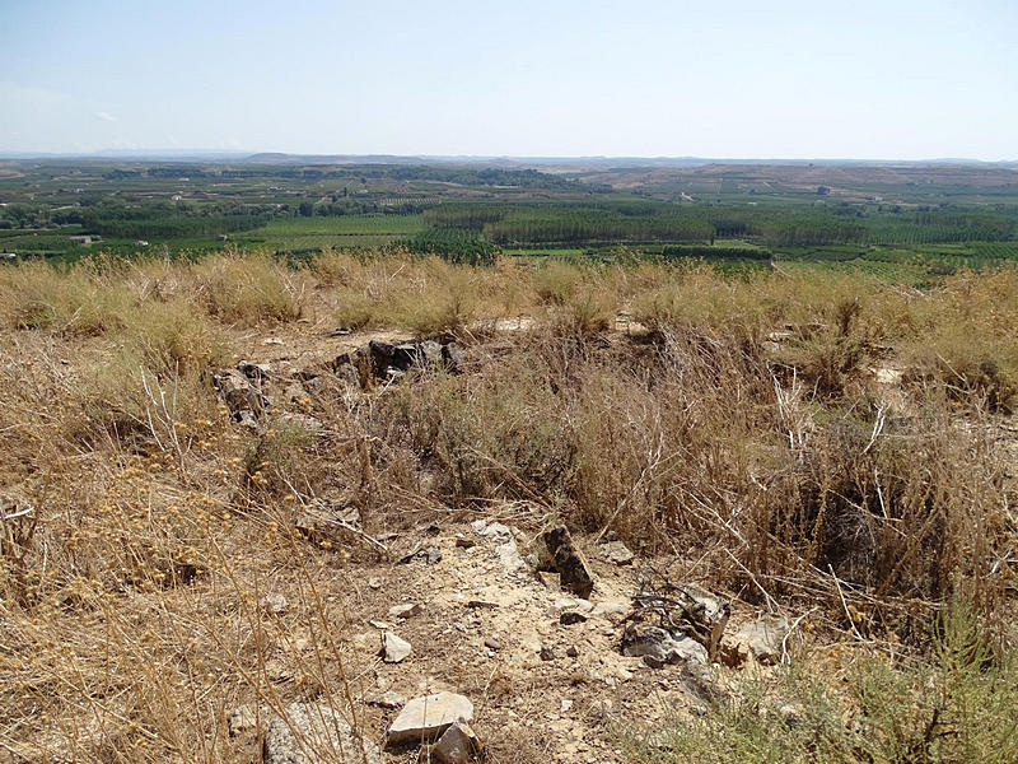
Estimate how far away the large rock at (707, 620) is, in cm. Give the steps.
Edge pixels: (710, 591), (710, 656)
Actual span ≈ 28.2 cm
Span in the image = 656 − 591 = 65 px
Focal length ≈ 580 px
Distance = focal length × actual span ÷ span in the image = 580 × 28.2 ÷ 65 = 251.6 cm
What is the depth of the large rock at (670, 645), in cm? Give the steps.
Edge pixels: (622, 634), (709, 661)
Actual span ≈ 37.2 cm
Span in the image = √((709 − 622)² + (661 − 634)²) = 91 px
Distance = focal length × actual span ÷ span in the image = 580 × 37.2 ÷ 91 = 237.1 cm
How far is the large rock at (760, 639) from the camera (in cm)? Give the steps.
Edge pixels: (736, 633), (789, 633)
Actual span ≈ 22.8 cm
Span in the image = 789 − 736 = 53 px
Distance = focal length × actual span ÷ span in the image = 580 × 22.8 ÷ 53 = 249.5 cm
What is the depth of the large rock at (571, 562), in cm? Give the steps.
Edge pixels: (550, 528), (586, 599)
Actual span ≈ 40.0 cm
Span in the image = √((586 − 550)² + (599 − 528)²) = 80 px
Distance = focal length × actual span ÷ span in the image = 580 × 40.0 ÷ 80 = 290.0 cm
